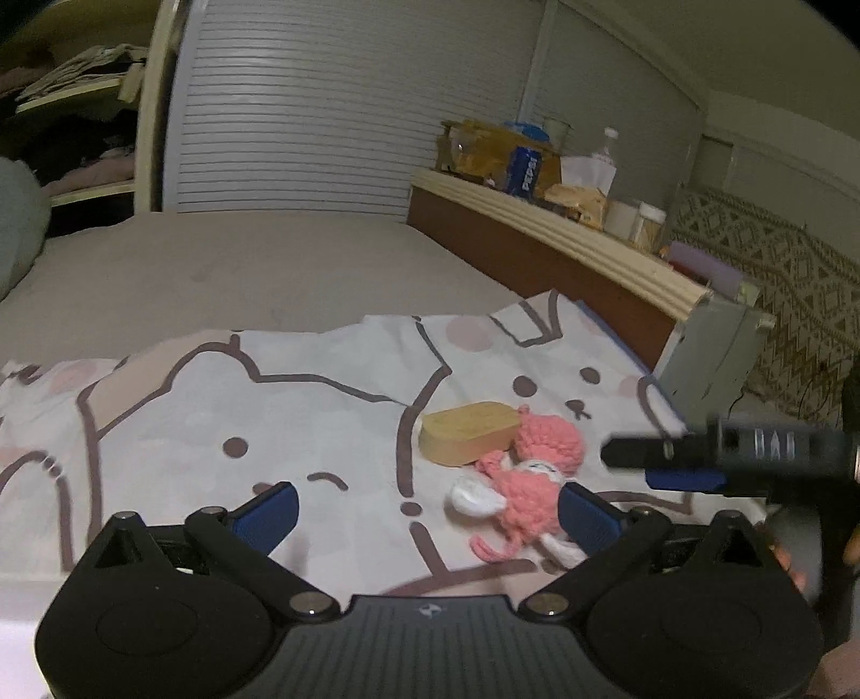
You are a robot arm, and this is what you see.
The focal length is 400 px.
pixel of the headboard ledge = [565, 237]
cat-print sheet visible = Yes
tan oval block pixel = [468, 439]
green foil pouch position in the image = Green foil pouch not found
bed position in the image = [258, 258]
